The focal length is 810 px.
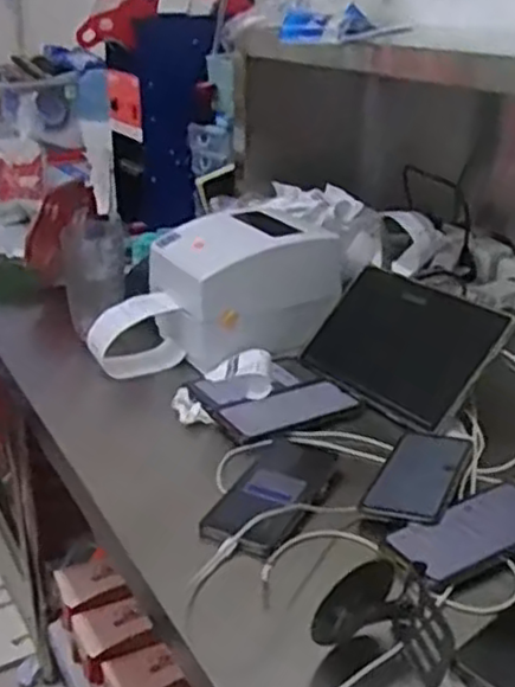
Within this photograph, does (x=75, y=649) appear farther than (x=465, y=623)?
Yes

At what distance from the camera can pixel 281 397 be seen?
1023 millimetres

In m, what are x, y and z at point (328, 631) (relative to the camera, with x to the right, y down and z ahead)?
(0.052, 0.212, 0.601)

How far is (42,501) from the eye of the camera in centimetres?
181.4

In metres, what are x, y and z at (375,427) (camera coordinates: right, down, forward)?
(0.138, 0.097, 0.954)

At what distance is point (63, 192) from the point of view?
4.892ft

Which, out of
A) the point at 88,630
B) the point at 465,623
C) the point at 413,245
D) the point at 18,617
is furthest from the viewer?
the point at 18,617

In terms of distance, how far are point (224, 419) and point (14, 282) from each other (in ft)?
2.06

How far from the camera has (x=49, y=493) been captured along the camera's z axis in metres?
1.80

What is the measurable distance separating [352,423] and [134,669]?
2.124 ft

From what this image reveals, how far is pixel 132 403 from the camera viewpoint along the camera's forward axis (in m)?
1.16

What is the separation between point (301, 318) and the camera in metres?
1.14

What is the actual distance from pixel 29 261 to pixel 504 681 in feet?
3.42

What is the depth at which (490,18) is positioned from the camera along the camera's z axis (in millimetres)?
1401

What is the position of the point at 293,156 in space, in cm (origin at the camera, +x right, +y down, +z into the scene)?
(7.1, -37.6, 164.5)

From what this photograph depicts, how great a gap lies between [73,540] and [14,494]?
17.6 cm

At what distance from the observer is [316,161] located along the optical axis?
168.6 cm

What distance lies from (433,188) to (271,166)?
31.8cm

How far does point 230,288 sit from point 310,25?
0.39 m

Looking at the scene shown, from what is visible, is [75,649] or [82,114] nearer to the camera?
[75,649]

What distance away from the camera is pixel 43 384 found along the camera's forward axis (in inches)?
58.29

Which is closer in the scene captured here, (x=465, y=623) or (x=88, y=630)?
(x=465, y=623)

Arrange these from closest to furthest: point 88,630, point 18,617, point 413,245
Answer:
point 413,245 → point 88,630 → point 18,617
